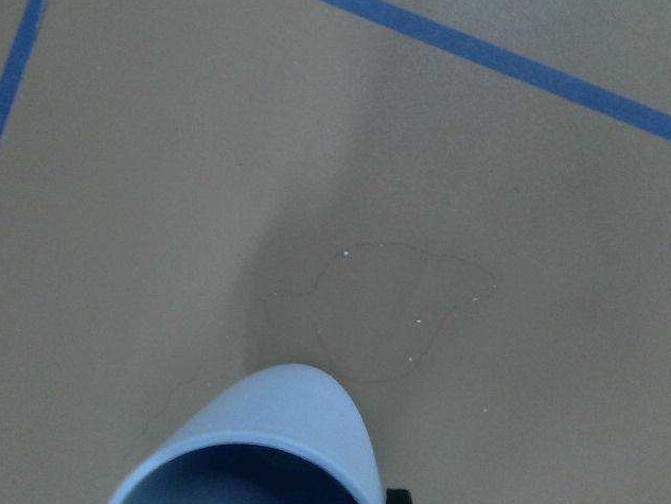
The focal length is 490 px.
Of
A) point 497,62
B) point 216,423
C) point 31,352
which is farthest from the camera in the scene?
point 31,352

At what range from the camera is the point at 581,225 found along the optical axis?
0.226 metres

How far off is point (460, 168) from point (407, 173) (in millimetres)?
25

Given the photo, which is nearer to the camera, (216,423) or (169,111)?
(216,423)

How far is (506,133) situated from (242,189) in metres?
0.126

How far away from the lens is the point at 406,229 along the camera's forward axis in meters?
0.231

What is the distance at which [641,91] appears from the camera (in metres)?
0.220

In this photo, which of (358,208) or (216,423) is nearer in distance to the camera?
(216,423)

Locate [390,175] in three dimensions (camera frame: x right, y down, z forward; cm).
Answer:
(2.6, -3.6, 22.9)

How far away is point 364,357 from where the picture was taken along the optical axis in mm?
236

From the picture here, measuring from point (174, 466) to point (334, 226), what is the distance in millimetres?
122

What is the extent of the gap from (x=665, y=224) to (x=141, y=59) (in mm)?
256

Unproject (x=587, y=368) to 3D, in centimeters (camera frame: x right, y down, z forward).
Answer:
(11.9, 5.5, 23.0)

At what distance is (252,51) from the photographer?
229 mm

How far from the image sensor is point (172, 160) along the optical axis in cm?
23.5

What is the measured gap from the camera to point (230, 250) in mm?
236

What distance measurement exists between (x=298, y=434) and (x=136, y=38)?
199 mm

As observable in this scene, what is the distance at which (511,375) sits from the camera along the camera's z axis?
233mm

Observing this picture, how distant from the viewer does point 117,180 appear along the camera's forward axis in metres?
0.237

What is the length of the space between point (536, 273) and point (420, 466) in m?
0.109

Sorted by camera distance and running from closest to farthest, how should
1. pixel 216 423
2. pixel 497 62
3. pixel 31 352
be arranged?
pixel 216 423, pixel 497 62, pixel 31 352

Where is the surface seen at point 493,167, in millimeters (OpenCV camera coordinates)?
(73, -39, 226)

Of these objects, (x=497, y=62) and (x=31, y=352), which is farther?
(x=31, y=352)
